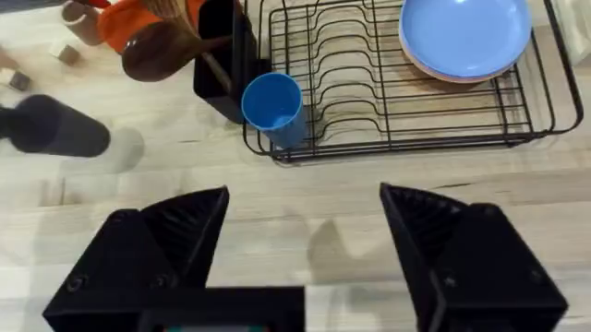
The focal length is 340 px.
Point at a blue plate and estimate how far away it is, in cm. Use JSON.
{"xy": [464, 36], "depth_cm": 49.7}
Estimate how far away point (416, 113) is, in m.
0.50
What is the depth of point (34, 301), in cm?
50.4
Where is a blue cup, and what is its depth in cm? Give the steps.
Position in the image: (271, 97)
Endpoints: (268, 73), (277, 145)
Apparent size = √((277 − 268)² + (145 − 73)²) = 73 px
True size ≈ 9.6 cm
Depth = focal length × true size / apparent size = 340 × 9.6 / 73 = 44.7 cm
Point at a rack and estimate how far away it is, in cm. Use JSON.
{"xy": [380, 109], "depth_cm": 51.4}
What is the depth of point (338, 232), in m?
0.47
